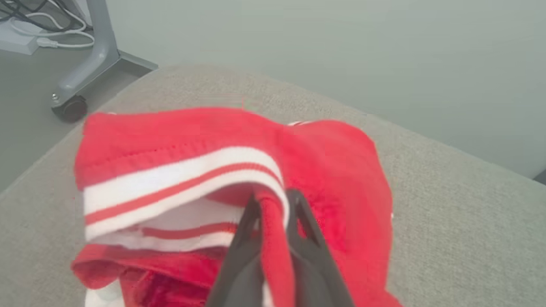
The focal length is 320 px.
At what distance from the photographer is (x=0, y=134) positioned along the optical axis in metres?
0.689

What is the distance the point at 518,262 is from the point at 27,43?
1085 mm

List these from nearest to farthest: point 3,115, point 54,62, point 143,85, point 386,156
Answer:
point 386,156 → point 143,85 → point 3,115 → point 54,62

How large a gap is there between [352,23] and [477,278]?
404mm

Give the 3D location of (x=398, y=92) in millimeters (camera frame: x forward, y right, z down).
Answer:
(553, 216, -104)

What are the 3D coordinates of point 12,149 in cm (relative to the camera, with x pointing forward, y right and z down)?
(67.0, -54.0, -0.8)

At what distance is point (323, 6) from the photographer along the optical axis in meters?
0.492

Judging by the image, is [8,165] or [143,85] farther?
[8,165]

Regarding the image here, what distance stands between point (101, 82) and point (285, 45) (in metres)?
0.450

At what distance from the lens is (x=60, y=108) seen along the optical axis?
2.232ft

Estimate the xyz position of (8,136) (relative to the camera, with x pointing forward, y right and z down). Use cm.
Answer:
(68.8, -56.5, -3.6)

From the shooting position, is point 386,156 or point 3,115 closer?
point 386,156

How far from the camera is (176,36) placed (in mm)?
644

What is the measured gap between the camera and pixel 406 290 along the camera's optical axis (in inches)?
7.66

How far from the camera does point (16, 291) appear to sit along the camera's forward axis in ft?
0.579

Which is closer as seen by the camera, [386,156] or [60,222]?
[60,222]

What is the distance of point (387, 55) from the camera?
511 mm

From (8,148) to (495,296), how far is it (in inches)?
33.19

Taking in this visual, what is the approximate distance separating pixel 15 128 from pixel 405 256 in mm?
820

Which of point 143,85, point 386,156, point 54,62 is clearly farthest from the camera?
point 54,62

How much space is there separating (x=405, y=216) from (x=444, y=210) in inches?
1.41

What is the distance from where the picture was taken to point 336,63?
1.820ft

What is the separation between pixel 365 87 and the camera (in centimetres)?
56.9
